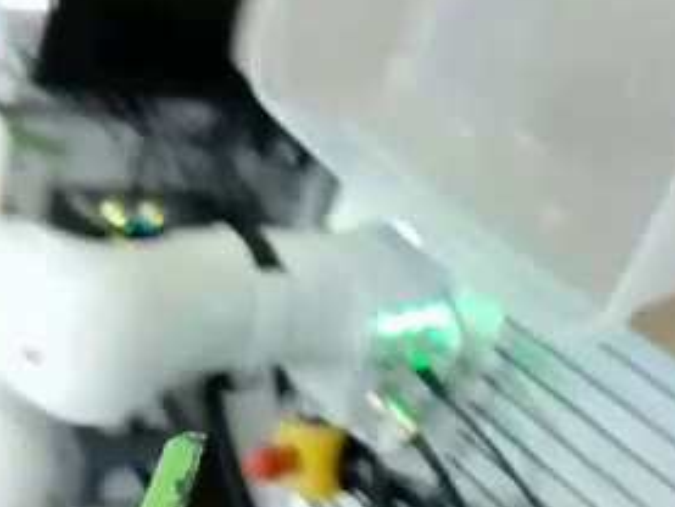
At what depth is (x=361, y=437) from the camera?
2.654 ft

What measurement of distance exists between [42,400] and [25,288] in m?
0.073

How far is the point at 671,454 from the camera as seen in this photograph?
591 mm

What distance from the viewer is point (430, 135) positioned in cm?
58.6

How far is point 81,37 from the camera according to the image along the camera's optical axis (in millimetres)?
1583

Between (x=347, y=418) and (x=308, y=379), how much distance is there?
0.225 feet

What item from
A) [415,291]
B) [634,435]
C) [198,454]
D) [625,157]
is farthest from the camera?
[415,291]

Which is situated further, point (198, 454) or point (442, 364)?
point (442, 364)

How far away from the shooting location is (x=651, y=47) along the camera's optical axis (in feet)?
1.464

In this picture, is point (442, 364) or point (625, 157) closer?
point (625, 157)

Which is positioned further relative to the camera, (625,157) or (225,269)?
(225,269)

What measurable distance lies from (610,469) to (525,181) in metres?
0.252

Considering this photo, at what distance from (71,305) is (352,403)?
30.0 cm

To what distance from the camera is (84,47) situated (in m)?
1.596

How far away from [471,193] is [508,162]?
3.6 centimetres

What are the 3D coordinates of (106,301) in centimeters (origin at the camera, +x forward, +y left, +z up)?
(56.7, 15.1, -3.1)

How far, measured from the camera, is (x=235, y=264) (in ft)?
2.140

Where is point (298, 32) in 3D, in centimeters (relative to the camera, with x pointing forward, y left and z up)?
(59.9, 2.8, 15.1)

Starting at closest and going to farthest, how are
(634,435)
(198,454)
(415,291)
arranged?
(198,454)
(634,435)
(415,291)

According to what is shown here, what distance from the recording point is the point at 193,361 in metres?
0.621

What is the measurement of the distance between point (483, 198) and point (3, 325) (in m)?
0.322

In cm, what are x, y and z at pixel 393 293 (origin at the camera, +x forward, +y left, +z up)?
(72.2, -4.5, -3.3)

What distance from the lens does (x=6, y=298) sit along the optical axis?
56.4 centimetres
